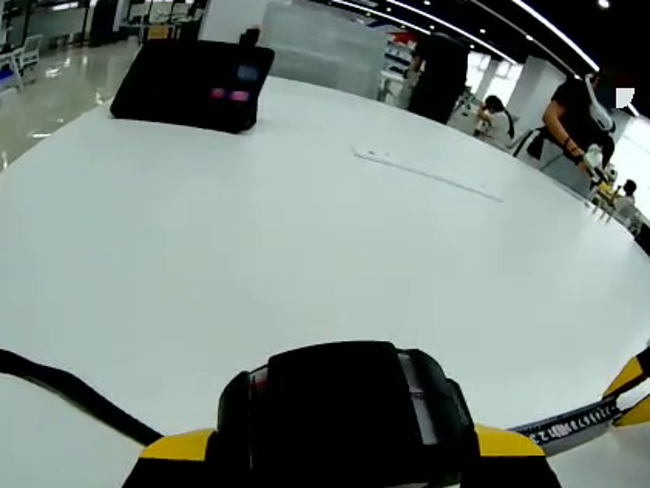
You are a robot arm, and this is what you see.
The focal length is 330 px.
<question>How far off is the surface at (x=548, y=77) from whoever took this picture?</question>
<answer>432.6cm</answer>
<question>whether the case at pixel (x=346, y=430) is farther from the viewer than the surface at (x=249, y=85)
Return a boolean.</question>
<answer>False</answer>
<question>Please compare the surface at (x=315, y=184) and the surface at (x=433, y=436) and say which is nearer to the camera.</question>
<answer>The surface at (x=433, y=436)</answer>
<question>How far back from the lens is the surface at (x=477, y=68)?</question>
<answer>548.2cm</answer>
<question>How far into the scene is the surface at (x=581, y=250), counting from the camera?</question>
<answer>51.7cm</answer>
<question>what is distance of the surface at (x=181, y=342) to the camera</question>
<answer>16.3cm</answer>
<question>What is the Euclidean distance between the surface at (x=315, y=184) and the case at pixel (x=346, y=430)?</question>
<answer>31.5cm</answer>
